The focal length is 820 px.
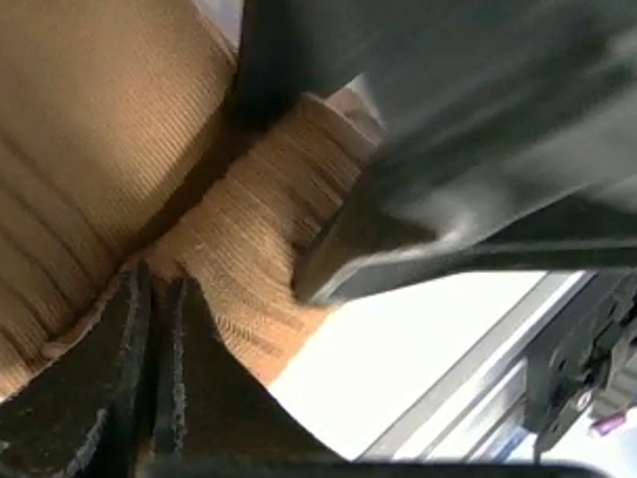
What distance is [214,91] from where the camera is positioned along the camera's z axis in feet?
0.521

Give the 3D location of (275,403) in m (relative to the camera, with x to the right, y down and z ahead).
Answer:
(-0.005, 0.018, 0.090)

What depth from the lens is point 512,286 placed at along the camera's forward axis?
31.9 centimetres

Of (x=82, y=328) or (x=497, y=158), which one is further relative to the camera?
(x=82, y=328)

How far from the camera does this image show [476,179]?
3.17 inches

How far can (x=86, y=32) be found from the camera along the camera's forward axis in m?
0.135

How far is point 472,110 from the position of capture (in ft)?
0.234

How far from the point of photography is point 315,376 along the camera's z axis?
24.1cm

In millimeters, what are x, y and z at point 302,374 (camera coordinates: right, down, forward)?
(-5, 38, 236)

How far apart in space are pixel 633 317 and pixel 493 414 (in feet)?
0.295

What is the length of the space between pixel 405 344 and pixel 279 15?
6.20 inches

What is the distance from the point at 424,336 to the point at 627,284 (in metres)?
0.137

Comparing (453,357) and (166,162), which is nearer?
(166,162)

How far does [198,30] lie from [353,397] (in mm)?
144

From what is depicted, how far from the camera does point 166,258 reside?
152mm

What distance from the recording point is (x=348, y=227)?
12.4 cm

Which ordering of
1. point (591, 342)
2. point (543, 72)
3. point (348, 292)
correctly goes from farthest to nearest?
point (591, 342) → point (348, 292) → point (543, 72)

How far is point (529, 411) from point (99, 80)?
284mm

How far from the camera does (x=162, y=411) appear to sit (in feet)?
0.283

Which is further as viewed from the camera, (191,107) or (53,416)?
(191,107)

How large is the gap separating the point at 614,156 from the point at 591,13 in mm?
21

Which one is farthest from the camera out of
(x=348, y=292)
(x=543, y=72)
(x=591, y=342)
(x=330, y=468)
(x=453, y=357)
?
(x=591, y=342)

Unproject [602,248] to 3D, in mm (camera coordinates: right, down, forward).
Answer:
(41, 1, 128)
